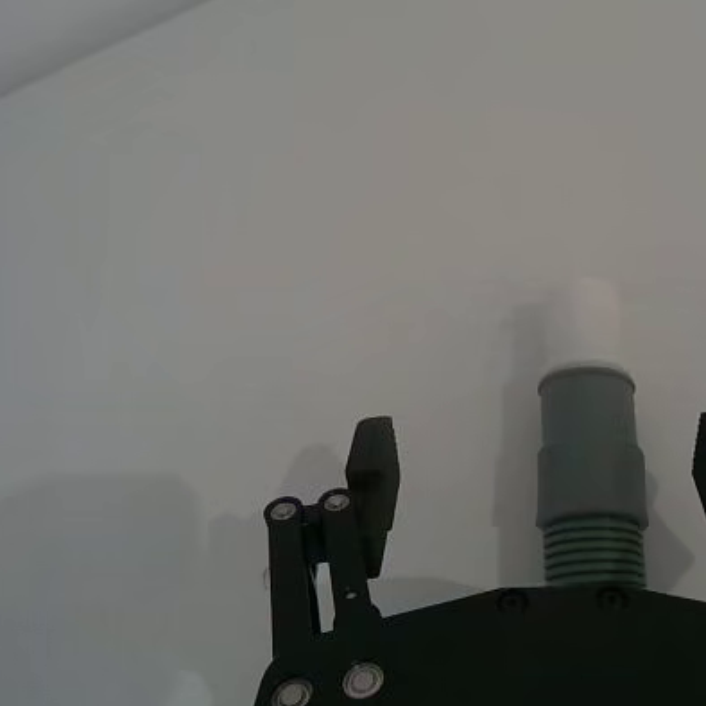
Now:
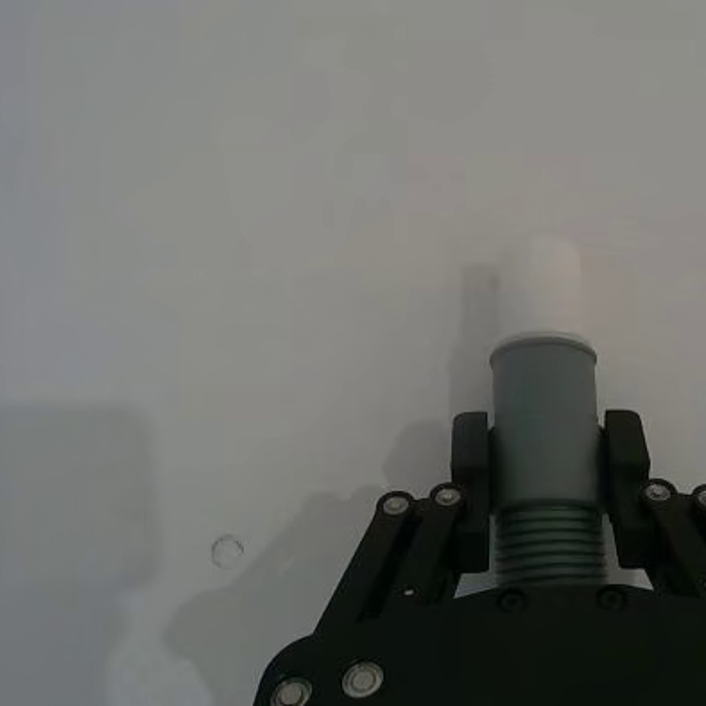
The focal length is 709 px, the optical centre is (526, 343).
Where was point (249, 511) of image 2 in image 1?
hidden
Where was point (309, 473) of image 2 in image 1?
hidden
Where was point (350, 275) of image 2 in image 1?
[406, 319]
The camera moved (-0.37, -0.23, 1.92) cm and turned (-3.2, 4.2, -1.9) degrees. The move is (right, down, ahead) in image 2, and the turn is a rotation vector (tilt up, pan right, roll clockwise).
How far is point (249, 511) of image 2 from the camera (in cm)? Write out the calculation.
Match in image 1: hidden, so can't triangulate
Depth ≈ 18.0 cm
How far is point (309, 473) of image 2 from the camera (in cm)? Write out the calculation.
Match in image 1: hidden, so can't triangulate
Depth ≈ 18.2 cm
